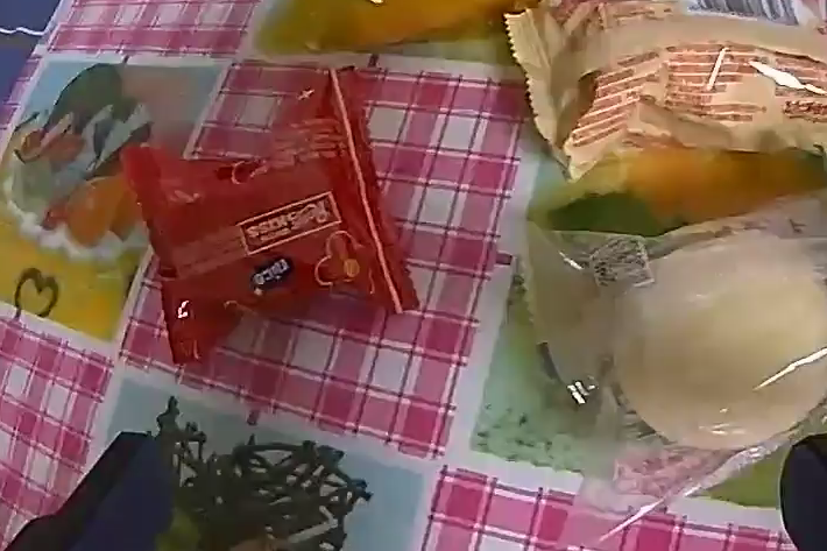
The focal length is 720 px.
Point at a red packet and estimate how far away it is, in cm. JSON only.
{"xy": [247, 235], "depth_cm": 19.3}
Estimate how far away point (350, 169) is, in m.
0.212
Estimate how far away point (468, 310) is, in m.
0.213
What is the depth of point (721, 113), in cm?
18.7
